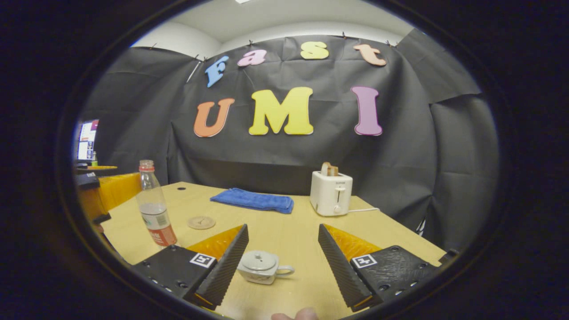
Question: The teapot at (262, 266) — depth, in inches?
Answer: About 6.3 inches

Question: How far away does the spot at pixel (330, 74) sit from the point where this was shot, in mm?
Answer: About 659 millimetres

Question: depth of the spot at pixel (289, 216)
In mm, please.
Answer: About 508 millimetres

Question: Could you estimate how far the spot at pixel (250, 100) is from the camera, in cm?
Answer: About 81.6 centimetres

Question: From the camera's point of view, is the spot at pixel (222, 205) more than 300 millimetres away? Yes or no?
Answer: Yes

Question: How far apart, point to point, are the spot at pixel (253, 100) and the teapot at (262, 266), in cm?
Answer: About 94.8 centimetres

